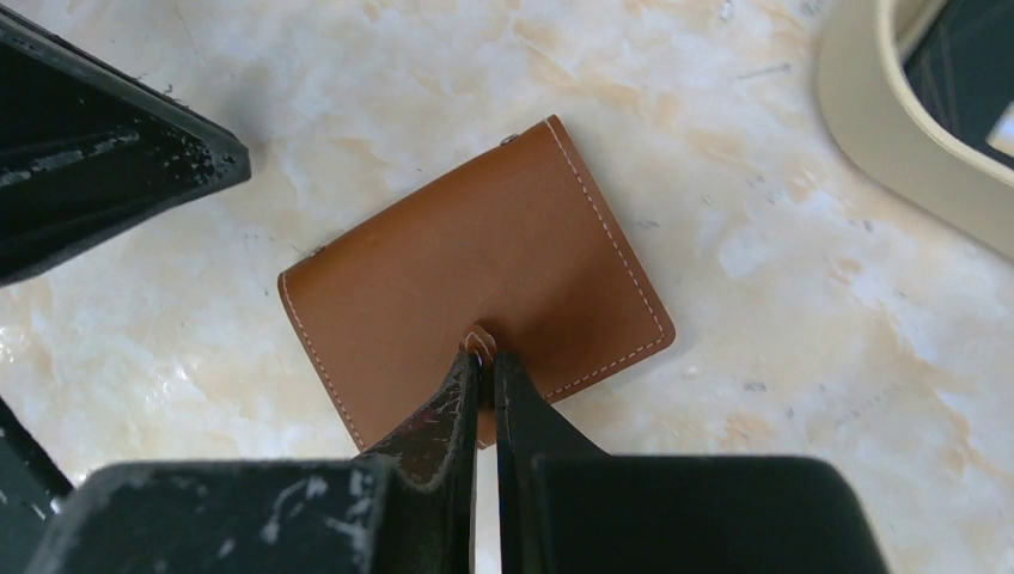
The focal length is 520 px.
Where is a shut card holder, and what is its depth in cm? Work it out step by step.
Position in the image: (478, 264)
Edges: (325, 386), (619, 226)
Size in the image = sqrt((619 - 325)**2 + (386 - 226)**2) = 335 px
Physical size ~ 10.4 cm
Distance from the camera = focal length * physical size / size in the image = 520 * 10.4 / 335 = 16.1 cm
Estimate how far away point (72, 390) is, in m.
0.204
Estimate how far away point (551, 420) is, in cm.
9.5
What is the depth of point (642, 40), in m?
0.160
